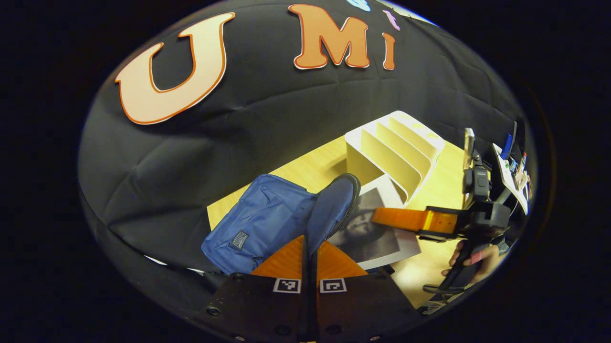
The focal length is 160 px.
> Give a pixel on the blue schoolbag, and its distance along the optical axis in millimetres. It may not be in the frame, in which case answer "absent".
(267, 224), 345 mm
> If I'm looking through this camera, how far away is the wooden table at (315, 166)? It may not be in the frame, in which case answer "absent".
About 596 mm.
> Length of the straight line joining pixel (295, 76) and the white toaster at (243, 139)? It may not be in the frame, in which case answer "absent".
absent
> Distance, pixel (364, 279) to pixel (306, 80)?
Best guess: 488 mm.
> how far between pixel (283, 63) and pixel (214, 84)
About 179 mm.
